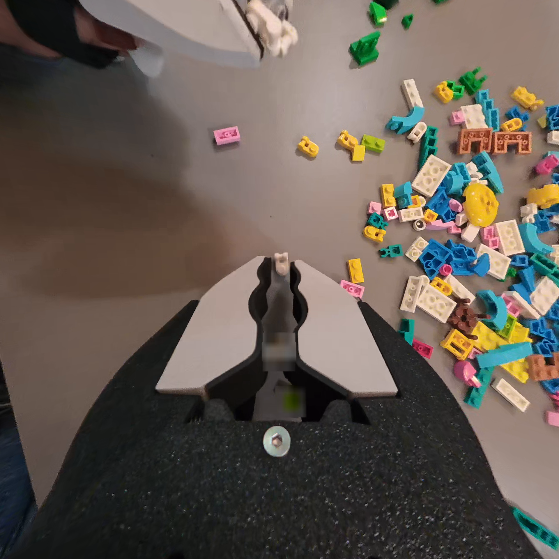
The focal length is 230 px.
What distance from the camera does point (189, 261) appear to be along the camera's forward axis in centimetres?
15.0

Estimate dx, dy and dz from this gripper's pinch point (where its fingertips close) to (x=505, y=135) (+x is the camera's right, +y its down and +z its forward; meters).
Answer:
(0.166, -0.096, 0.029)

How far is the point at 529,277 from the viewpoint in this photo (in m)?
0.16

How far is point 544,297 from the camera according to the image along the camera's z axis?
0.16 metres

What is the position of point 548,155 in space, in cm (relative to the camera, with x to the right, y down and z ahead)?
(19.9, -9.1, 17.4)

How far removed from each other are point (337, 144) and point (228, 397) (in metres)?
0.17

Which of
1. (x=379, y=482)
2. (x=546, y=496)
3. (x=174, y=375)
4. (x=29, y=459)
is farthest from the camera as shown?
(x=546, y=496)

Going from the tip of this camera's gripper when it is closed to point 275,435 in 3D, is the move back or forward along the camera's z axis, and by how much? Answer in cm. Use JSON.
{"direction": "back", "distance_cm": 9.2}

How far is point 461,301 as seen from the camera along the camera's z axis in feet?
0.51

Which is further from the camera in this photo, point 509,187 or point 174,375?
point 509,187

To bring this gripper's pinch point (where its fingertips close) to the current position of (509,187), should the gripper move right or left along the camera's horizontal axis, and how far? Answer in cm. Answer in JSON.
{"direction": "right", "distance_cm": 17.1}

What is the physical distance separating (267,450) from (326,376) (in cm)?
2.5

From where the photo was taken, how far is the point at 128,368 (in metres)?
0.07

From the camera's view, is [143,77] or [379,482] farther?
[143,77]

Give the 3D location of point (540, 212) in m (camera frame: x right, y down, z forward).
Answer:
(0.189, -0.049, 0.170)

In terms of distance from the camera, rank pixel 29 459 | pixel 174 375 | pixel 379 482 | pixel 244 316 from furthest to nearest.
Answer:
pixel 29 459
pixel 244 316
pixel 174 375
pixel 379 482

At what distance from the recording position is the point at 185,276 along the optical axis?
0.15m

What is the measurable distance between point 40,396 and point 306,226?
0.617 feet

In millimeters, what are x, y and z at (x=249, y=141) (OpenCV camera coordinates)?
(-20, -95, 161)

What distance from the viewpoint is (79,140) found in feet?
0.49

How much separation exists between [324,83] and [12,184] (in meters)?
0.22

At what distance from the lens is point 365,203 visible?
16.4cm

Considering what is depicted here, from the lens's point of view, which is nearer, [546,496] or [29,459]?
[29,459]

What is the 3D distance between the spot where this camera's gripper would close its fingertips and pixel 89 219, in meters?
0.12

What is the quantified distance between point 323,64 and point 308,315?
192 mm

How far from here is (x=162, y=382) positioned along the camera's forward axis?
64 mm

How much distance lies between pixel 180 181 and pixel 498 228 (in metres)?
0.22
